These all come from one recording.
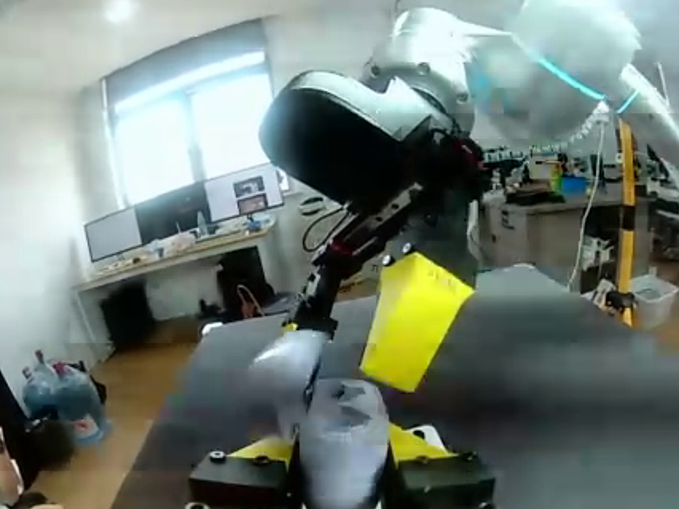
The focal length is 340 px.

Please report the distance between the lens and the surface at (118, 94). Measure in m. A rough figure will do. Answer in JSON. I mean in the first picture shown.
{"estimate_m": 2.4}
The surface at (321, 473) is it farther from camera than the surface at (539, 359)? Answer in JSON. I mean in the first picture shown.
{"estimate": false}
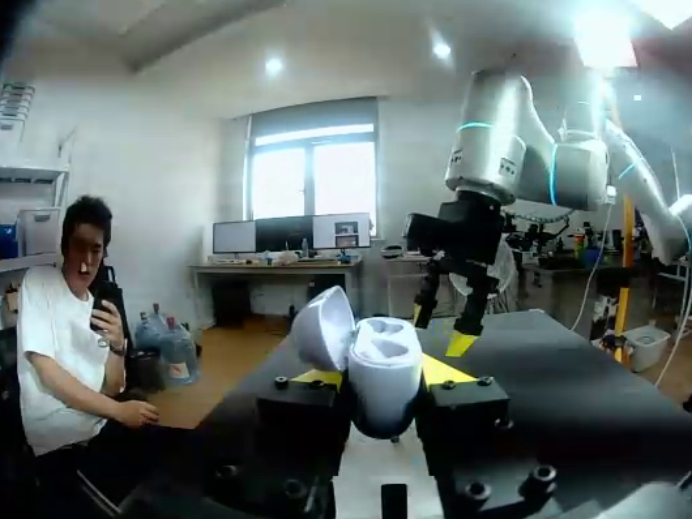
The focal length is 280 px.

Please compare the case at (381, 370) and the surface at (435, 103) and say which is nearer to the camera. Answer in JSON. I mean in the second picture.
{"estimate": "case at (381, 370)"}
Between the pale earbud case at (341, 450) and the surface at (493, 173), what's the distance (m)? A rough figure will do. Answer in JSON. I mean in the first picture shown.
{"estimate_m": 1.9}
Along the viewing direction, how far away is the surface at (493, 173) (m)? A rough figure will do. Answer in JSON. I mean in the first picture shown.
{"estimate_m": 1.7}
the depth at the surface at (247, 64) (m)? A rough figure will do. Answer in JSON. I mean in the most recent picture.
{"estimate_m": 2.0}
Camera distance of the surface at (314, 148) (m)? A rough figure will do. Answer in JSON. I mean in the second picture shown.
{"estimate_m": 3.0}
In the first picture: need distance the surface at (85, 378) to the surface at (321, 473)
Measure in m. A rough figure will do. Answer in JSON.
{"estimate_m": 1.9}
